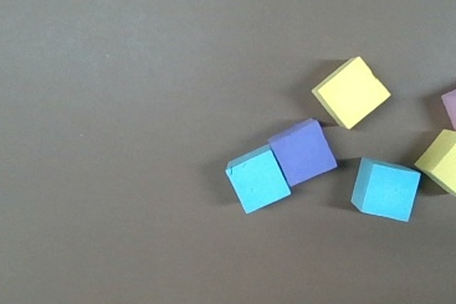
The width across the lilac block at [301, 148] works out to 61 mm.
The estimated width of the cyan block at [256, 179] is 60 mm.
The estimated depth of the lilac block at [301, 148] from the camera is 565 mm.
